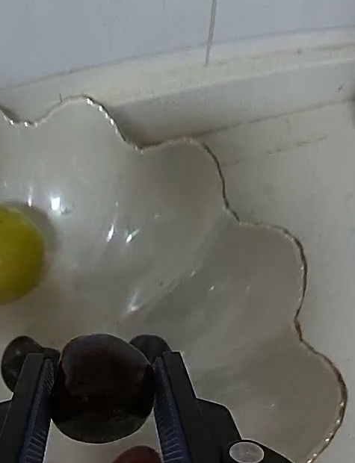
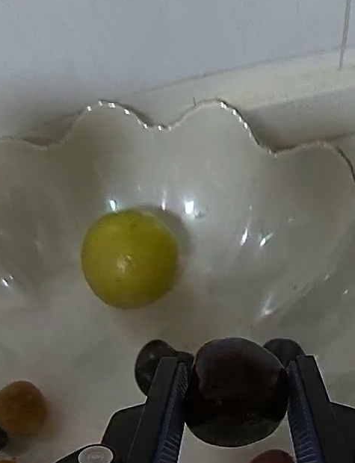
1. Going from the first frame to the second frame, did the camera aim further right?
No.
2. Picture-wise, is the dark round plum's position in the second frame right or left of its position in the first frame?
Right.
